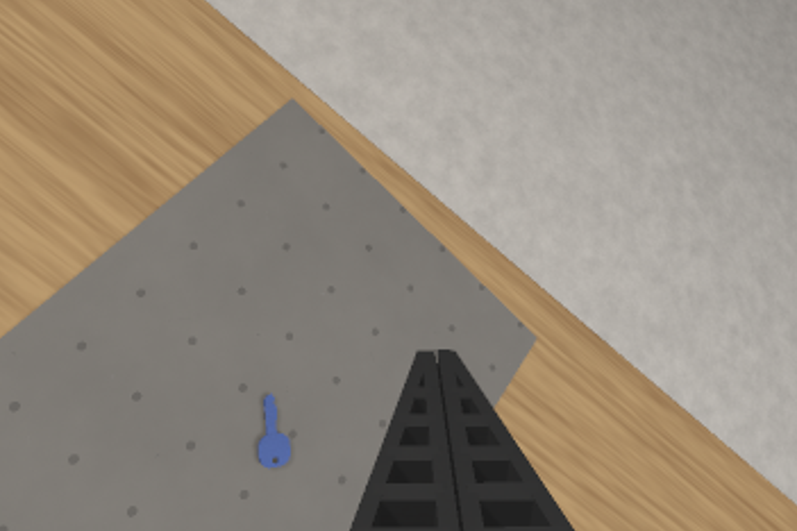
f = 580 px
The distance separating the key at [273, 439] from the fingertips is 29.4 cm.
From the end effector fingertips to the point at [144, 407] it is 30.1 cm.
The fingertips would come level with the point at [323, 262] after a forward move of 27.0 cm.
